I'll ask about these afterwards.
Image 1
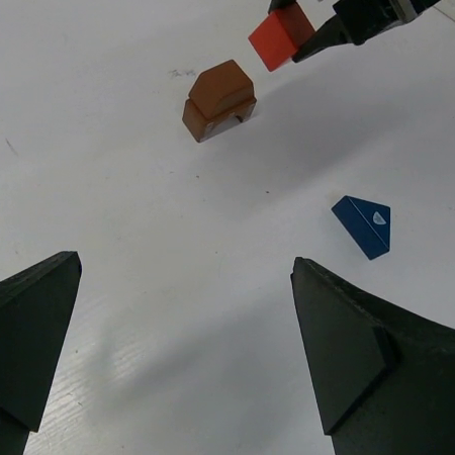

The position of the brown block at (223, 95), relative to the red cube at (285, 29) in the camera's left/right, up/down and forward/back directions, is 3.7cm left, 2.4cm down and 6.3cm forward.
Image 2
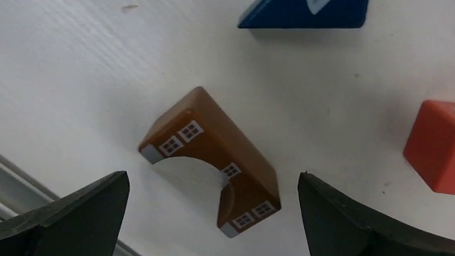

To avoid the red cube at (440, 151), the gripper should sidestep left.
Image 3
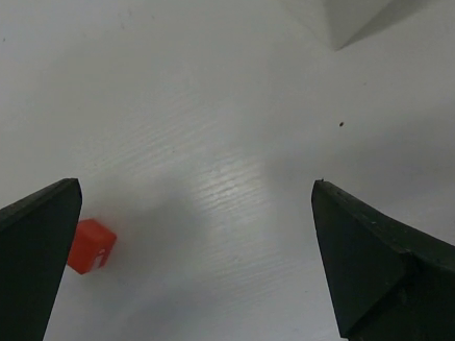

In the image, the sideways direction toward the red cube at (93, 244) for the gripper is left.
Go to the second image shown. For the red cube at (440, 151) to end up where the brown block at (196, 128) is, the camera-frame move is 9.5cm left, 0.8cm up and 0.3cm back.
